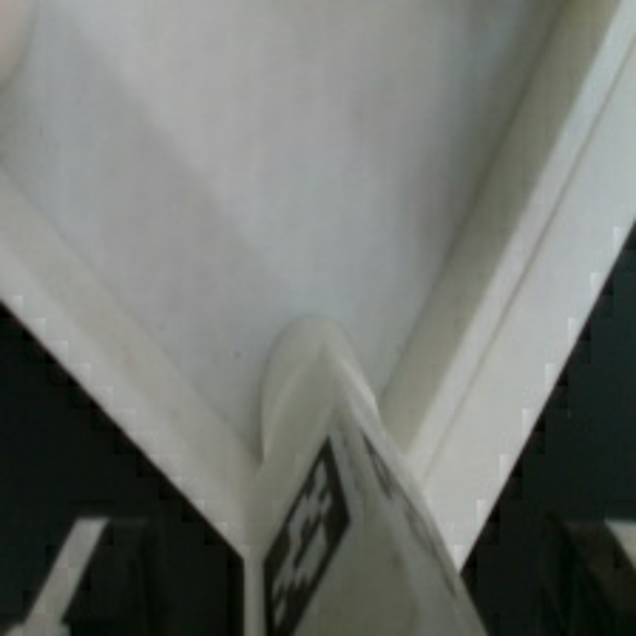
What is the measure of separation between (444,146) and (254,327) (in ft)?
0.226

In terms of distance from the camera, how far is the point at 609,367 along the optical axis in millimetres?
167

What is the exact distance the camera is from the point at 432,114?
142 millimetres

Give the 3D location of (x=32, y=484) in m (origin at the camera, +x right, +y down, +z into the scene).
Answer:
(-0.090, 0.030, 0.139)

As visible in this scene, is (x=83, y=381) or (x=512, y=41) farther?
(x=512, y=41)

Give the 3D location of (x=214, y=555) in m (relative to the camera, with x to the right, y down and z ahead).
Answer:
(-0.037, 0.046, 0.153)

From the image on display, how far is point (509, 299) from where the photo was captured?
0.126 m

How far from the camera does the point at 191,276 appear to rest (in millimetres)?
137

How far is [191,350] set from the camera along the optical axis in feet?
0.460

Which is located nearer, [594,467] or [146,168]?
[146,168]

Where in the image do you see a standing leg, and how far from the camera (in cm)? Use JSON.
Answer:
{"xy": [336, 484], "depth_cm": 8.1}

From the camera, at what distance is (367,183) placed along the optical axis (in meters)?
0.142

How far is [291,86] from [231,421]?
62 millimetres

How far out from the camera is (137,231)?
0.436 ft

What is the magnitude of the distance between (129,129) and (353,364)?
3.01 inches

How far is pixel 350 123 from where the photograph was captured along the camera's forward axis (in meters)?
0.138

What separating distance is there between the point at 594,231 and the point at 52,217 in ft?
0.502

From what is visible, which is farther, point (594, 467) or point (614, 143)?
point (594, 467)
